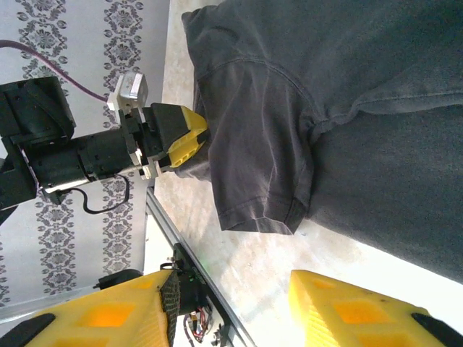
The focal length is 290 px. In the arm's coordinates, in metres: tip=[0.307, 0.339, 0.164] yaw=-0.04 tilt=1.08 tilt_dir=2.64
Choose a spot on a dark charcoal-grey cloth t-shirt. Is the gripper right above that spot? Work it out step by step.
Dark charcoal-grey cloth t-shirt: pixel (328, 99)
Where the gripper would land: (443, 228)
Offset right in the image ~ -0.072 m
Offset up in the image ~ 0.088 m
Image right, in the arm's axes = (cos(yaw), sin(yaw)) = (cos(-0.04), sin(-0.04)) = (0.999, -0.040)
Image up, in the arm's axes = (-sin(yaw), cos(yaw)) = (0.040, 0.999)
Move = offset right * image right + offset up * image up = -0.072 * (0.999, -0.040) + 0.088 * (0.040, 0.999) = (-0.068, 0.091) m
Goal = tip + move = (0.307, 0.339) + (-0.068, 0.091) = (0.239, 0.430) m
Length of the move = sqrt((-0.068)**2 + 0.091**2) = 0.114 m
Lined up (within 0.02 m)? 0.114 >= 0.02, so no
